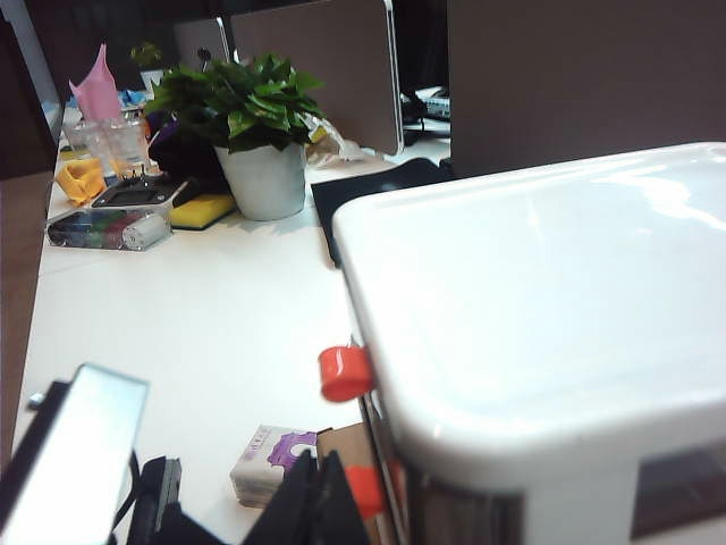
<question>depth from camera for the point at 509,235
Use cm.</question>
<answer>15.9cm</answer>
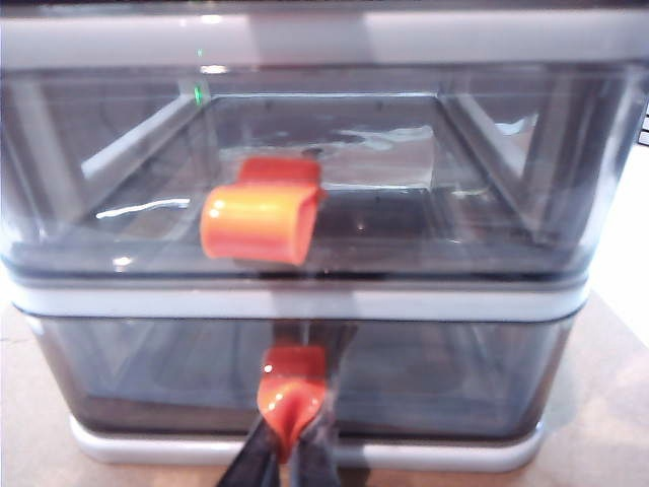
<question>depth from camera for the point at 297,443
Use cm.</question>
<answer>8.5cm</answer>
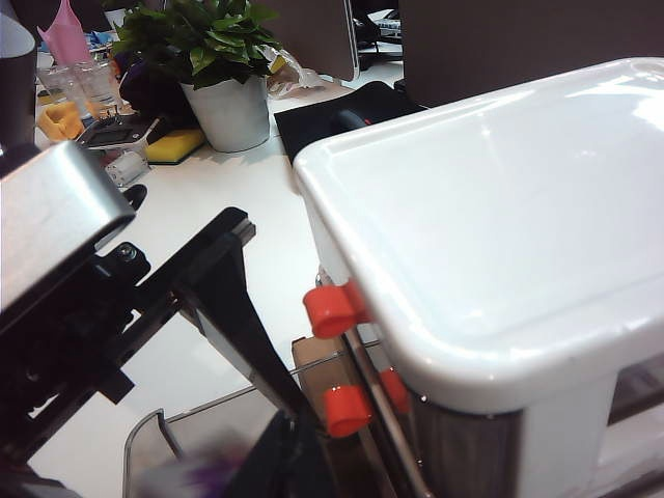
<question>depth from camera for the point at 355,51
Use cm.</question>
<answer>107.1cm</answer>
